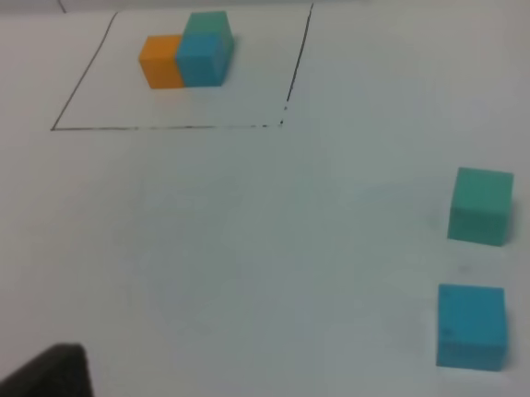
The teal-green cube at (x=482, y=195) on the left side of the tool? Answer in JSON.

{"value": false}

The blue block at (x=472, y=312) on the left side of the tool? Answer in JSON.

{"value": false}

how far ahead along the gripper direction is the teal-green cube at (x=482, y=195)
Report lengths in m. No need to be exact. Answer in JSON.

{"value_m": 0.26}

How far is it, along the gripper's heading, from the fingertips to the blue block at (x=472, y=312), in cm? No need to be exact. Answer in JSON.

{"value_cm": 19}

